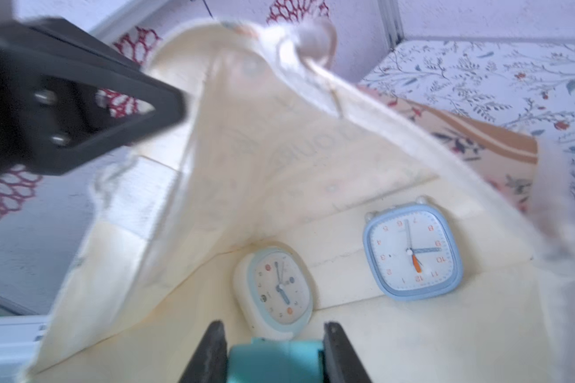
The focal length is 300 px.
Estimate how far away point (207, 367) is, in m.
0.074
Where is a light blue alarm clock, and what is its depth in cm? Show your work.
Pixel: (409, 243)
Endpoints: (370, 265), (454, 239)
Apparent size = √((454 - 370)² + (265 - 239)²) = 88 px
Actual size ≈ 8.2 cm
Depth = focal length · actual size / apparent size = 300 · 8.2 / 88 = 28.0 cm
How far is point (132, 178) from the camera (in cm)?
17.1
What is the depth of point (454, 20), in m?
0.649
